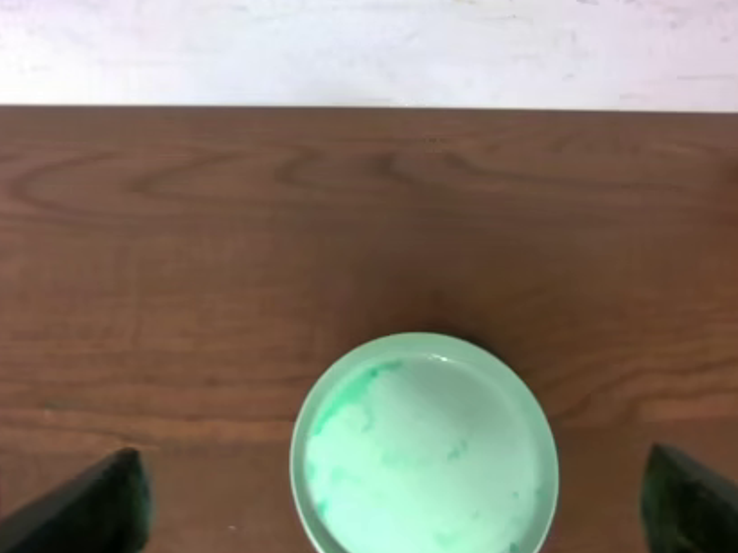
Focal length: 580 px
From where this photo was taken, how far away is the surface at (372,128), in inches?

23.8 in

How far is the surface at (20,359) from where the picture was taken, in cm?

44.9 cm

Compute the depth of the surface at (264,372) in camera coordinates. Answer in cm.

45.8 cm

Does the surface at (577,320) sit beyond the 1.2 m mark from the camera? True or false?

false

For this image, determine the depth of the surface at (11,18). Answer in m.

0.503 m

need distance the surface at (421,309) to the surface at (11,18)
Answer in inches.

16.9 in

